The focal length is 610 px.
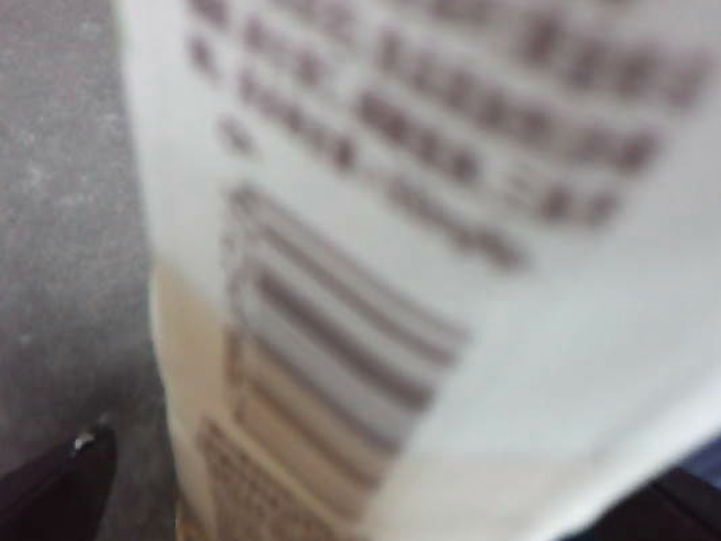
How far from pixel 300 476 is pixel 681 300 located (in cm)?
4.4

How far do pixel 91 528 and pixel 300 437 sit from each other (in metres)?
0.068

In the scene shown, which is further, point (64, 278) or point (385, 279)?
point (64, 278)

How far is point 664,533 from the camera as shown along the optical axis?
90mm

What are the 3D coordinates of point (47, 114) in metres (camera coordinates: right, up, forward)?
(-0.127, 0.064, 0.250)

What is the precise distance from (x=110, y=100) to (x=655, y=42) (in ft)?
0.817

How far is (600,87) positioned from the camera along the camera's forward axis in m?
0.057

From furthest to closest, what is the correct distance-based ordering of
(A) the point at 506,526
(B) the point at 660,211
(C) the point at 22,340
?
1. (C) the point at 22,340
2. (A) the point at 506,526
3. (B) the point at 660,211

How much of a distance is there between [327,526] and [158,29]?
0.198ft

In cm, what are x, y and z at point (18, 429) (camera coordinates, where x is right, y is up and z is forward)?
(-9.8, -4.6, 17.4)

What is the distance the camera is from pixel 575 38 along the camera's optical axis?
58mm

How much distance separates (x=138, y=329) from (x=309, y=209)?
0.158 m

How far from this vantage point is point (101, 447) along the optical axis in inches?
4.50

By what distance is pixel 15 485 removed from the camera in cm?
9.4

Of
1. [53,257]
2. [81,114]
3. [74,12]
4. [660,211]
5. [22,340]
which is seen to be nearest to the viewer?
[660,211]

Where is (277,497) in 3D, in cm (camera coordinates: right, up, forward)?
(-1.0, -2.8, 7.4)

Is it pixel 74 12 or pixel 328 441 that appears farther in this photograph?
pixel 74 12

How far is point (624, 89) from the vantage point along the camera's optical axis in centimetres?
5.7

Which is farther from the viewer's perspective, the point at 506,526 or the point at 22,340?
the point at 22,340

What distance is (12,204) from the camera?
0.220 m

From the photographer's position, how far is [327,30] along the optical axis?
6.2 centimetres

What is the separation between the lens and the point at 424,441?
0.062 metres
